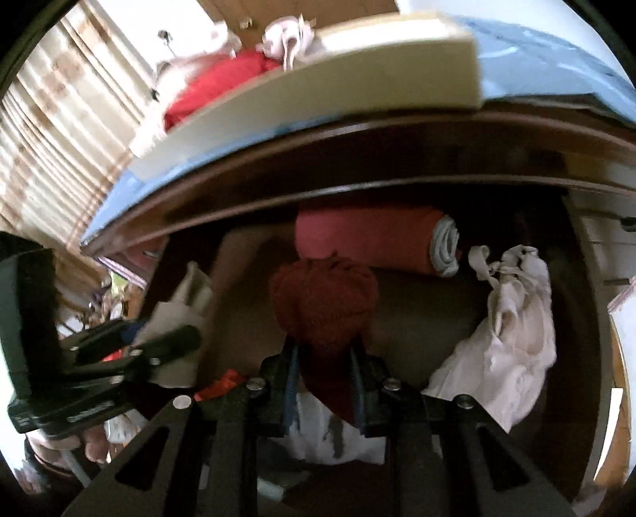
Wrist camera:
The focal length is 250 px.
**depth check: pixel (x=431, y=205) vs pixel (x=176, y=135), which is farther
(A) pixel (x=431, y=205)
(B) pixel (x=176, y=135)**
A

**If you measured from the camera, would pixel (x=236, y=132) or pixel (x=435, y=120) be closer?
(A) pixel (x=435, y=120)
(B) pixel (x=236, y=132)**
A

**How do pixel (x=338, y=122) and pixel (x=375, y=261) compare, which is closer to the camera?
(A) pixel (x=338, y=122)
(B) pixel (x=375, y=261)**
A

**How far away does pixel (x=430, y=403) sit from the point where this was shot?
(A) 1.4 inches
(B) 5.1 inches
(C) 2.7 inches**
C

